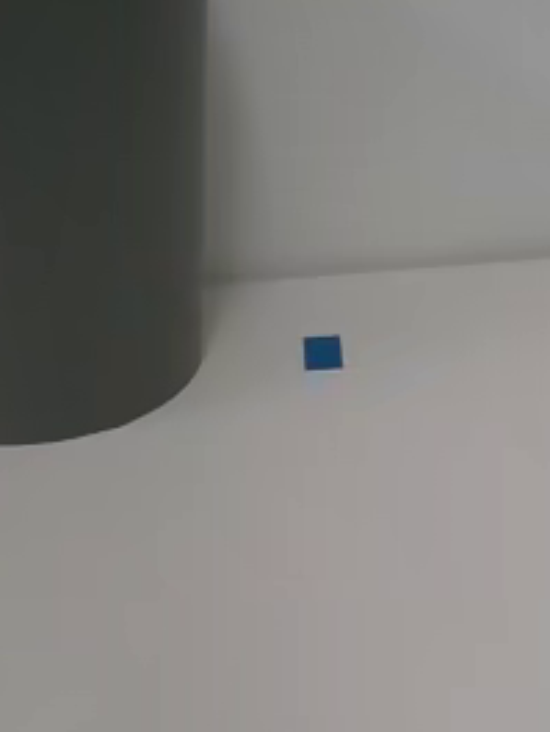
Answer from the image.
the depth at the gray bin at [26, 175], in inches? 16.7
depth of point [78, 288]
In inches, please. 17.9
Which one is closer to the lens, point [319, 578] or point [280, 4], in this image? point [319, 578]
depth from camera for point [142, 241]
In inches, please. 18.4
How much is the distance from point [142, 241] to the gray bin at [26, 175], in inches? 2.5
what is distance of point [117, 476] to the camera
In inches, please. 18.0
